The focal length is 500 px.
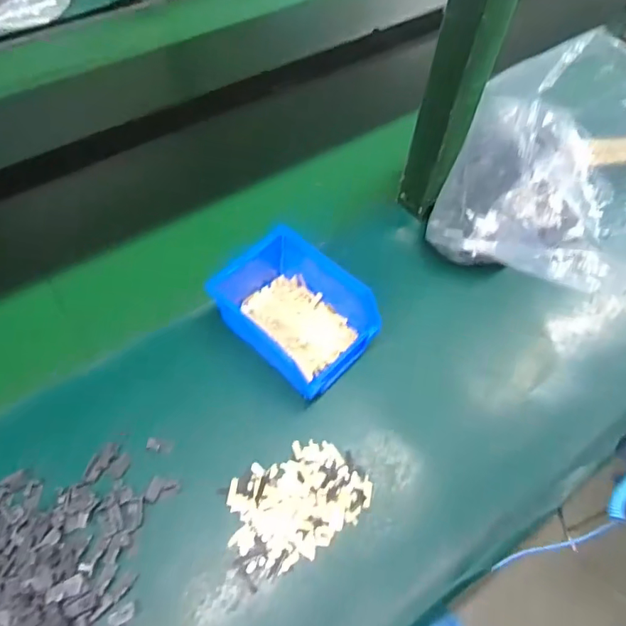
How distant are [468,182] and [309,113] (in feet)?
1.378

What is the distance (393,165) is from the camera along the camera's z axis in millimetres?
655

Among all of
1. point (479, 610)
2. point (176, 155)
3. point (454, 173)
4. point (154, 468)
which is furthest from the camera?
point (479, 610)

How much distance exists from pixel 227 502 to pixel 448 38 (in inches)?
17.78

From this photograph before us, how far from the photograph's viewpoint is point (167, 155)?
77.7cm

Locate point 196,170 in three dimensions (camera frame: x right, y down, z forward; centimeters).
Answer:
(-19.2, -23.3, 81.8)

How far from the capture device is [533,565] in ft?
4.064

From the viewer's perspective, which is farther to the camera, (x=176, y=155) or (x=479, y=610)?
(x=479, y=610)

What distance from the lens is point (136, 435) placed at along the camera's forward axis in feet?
1.487

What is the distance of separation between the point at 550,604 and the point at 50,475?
1220 millimetres

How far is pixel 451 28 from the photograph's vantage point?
1.447 feet

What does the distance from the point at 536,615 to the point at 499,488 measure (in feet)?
3.272

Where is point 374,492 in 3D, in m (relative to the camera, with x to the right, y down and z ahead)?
(0.054, 0.159, 0.450)

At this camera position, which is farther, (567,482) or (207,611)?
(567,482)

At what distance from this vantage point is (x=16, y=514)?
1.360 feet

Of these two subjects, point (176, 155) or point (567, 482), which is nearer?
point (567, 482)

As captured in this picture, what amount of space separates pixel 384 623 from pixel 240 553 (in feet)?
0.414

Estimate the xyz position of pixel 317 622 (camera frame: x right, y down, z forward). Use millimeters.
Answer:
(3, 244, 399)

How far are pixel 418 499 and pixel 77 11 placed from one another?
975mm

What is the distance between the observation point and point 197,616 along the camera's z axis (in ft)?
1.288

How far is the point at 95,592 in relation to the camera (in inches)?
15.27

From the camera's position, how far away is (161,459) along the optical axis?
1.458ft

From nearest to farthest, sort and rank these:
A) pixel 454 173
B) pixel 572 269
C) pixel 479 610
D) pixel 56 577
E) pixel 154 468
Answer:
1. pixel 56 577
2. pixel 154 468
3. pixel 572 269
4. pixel 454 173
5. pixel 479 610
